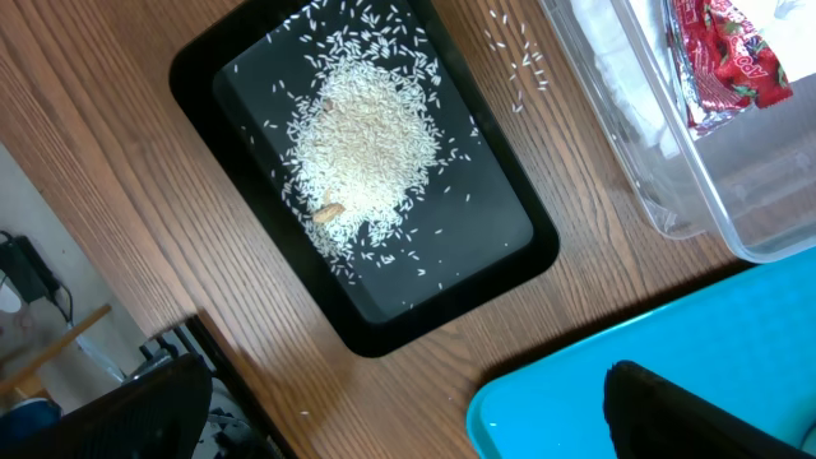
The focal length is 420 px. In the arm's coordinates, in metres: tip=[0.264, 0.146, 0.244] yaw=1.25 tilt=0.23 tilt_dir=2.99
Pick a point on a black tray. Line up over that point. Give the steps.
Black tray: at (494, 249)
Where the gripper would land: (421, 203)
Offset right in the image ≈ 0.062 m
Offset up in the image ≈ -0.037 m
Image right, in the arm's axes = (cos(yaw), sin(yaw)) = (cos(1.25), sin(1.25)) = (0.315, 0.949)
Image up, in the arm's axes = (-sin(yaw), cos(yaw)) = (-0.949, 0.315)
Move = offset right × image right + offset up × image up = 0.062 × (0.315, 0.949) + (-0.037) × (-0.949, 0.315) = (0.055, 0.047) m
Target = tip + move = (0.264, 0.146) + (0.055, 0.047) = (0.319, 0.193) m
Length of the move = √(0.055² + 0.047²) = 0.072 m
Already lined up (within 0.02 m)? 0.072 ≥ 0.02, so no
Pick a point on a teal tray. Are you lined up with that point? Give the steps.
Teal tray: at (727, 342)
Where the gripper would land: (421, 203)
Offset right in the image ≈ 0.267 m
Offset up in the image ≈ -0.115 m
Image right, in the arm's axes = (cos(yaw), sin(yaw)) = (cos(1.25), sin(1.25)) = (0.315, 0.949)
Image up, in the arm's axes = (-sin(yaw), cos(yaw)) = (-0.949, 0.315)
Move = offset right × image right + offset up × image up = 0.267 × (0.315, 0.949) + (-0.115) × (-0.949, 0.315) = (0.193, 0.217) m
Target = tip + move = (0.264, 0.146) + (0.193, 0.217) = (0.457, 0.363) m
Length of the move = √(0.193² + 0.217²) = 0.290 m
Lined up (within 0.02 m)? 0.290 ≥ 0.02, so no
